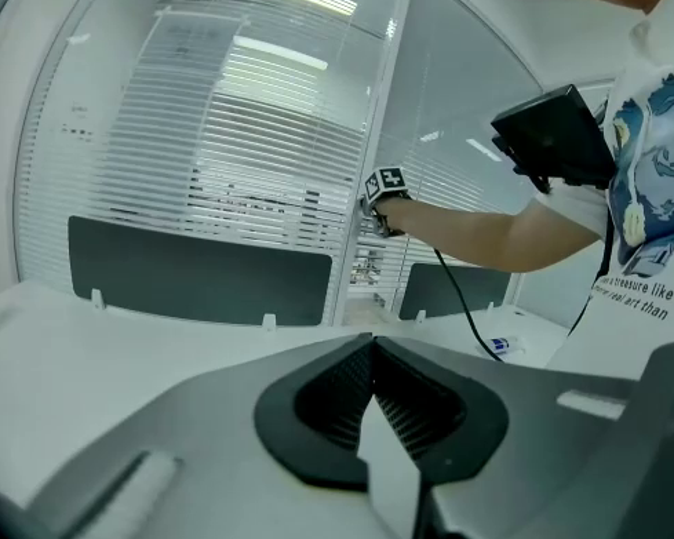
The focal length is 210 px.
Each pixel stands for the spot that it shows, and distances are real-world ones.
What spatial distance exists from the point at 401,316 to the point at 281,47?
1.002 metres

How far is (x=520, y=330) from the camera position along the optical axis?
0.776 m

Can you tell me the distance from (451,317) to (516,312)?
56.6cm

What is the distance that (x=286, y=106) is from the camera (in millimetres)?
476

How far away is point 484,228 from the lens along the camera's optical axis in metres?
0.281

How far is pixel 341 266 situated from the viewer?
666 mm

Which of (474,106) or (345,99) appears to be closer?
(345,99)

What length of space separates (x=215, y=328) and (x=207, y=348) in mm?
83

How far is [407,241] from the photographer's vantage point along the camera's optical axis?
2.345 feet

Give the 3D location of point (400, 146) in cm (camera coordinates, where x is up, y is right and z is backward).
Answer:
(41.8, 21.0, -60.7)

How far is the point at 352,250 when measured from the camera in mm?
654

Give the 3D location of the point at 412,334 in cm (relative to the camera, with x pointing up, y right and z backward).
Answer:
(-23.9, 26.4, -71.1)

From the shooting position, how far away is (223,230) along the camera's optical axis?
1.760ft

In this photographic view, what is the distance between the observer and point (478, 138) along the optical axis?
67.9 centimetres

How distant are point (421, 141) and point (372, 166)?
0.239m

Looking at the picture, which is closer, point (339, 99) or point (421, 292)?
point (339, 99)

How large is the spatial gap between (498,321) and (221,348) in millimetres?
1132

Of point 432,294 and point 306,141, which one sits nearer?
point 306,141

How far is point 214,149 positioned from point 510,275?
58.62 inches

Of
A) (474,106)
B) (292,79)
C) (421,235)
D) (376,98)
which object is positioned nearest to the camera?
(421,235)

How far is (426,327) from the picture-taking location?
2.516ft

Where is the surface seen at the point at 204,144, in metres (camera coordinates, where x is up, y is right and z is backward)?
(0.310, -0.361, -0.450)

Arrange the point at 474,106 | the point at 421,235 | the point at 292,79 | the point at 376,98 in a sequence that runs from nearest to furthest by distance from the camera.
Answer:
the point at 421,235, the point at 292,79, the point at 376,98, the point at 474,106
